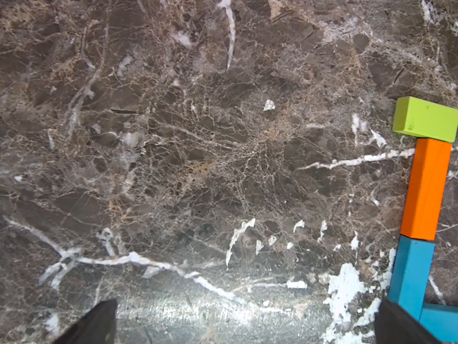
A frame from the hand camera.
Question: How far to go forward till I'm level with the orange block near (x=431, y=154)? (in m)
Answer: about 0.170 meters

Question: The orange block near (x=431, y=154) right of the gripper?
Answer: yes

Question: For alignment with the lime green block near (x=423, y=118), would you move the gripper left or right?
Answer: right

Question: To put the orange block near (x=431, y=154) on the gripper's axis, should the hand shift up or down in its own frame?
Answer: down

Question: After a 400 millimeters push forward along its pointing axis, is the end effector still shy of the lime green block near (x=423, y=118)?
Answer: no

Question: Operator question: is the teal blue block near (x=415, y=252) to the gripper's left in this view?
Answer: no

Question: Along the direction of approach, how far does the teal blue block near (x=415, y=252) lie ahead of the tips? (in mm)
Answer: about 133 millimeters

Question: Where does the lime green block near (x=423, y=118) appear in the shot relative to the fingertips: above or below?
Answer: above

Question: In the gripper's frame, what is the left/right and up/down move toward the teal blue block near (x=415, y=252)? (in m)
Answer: right: 0.161 meters, then down: 0.100 meters

